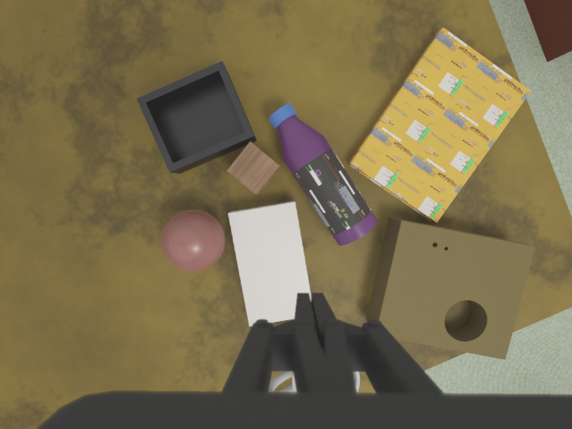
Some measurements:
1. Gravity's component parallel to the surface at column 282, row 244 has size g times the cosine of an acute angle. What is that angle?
~90 degrees
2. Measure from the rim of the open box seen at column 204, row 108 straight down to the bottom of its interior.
~2.6 cm
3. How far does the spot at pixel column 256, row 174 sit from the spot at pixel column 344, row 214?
~10.7 cm
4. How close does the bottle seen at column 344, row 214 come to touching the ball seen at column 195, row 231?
~10.1 cm
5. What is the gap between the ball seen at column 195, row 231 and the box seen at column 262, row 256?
~0.8 cm
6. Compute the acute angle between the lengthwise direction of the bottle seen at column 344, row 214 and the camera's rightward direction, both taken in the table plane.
~57 degrees
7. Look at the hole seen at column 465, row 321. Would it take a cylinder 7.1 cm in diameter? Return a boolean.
false
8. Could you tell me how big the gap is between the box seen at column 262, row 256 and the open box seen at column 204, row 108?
~6.8 cm
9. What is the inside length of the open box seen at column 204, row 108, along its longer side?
~8.9 cm
